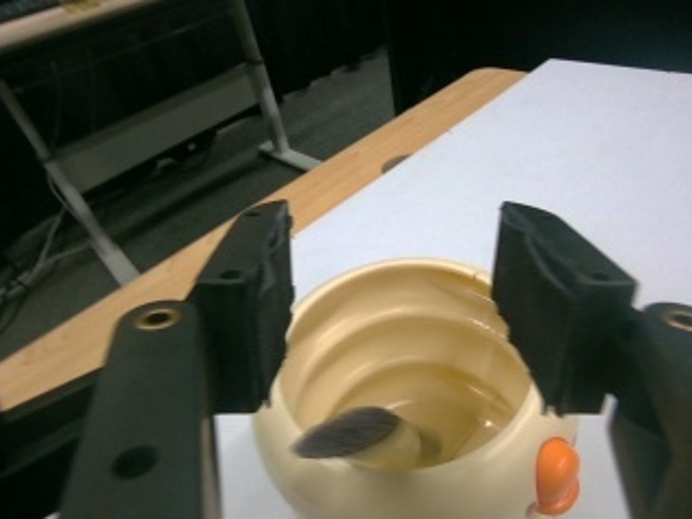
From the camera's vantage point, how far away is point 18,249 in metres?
1.789

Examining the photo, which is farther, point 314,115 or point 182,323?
point 314,115

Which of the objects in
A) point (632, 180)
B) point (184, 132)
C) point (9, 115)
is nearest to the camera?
point (632, 180)

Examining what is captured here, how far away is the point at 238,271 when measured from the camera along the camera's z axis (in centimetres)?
8.2

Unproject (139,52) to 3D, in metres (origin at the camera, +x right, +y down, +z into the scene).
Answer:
(-0.643, -0.645, 1.482)

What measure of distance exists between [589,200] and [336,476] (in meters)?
0.302

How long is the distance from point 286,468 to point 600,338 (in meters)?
0.090

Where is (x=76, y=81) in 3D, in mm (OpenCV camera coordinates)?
(-785, -522, 1393)

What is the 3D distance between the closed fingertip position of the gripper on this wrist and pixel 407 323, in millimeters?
88

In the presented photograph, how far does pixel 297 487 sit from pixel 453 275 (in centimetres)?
8.9

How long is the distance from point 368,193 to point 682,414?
355mm

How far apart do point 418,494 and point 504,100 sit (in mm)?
463

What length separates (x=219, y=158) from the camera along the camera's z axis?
6.653ft

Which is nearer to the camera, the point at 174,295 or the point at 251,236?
the point at 251,236

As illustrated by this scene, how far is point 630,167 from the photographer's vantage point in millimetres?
360

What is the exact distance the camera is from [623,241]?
30.1cm

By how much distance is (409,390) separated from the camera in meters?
0.213

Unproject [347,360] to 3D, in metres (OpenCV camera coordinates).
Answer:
(0.001, 0.043, 0.199)

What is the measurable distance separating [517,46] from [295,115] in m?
1.356

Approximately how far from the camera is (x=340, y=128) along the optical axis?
2015 millimetres

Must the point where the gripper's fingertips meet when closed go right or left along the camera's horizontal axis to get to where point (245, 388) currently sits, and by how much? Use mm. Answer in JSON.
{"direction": "left", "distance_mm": 32}

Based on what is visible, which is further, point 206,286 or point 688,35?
point 688,35

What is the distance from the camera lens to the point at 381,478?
11.7 cm

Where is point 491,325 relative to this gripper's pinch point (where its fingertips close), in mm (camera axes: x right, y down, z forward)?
(41, 23, 64)

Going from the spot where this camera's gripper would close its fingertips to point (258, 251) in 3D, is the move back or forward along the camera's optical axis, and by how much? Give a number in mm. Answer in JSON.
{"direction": "back", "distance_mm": 23}

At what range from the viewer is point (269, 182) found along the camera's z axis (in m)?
1.788

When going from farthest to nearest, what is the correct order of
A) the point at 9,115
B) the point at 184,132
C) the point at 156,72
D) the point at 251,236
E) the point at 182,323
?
1. the point at 184,132
2. the point at 156,72
3. the point at 9,115
4. the point at 251,236
5. the point at 182,323
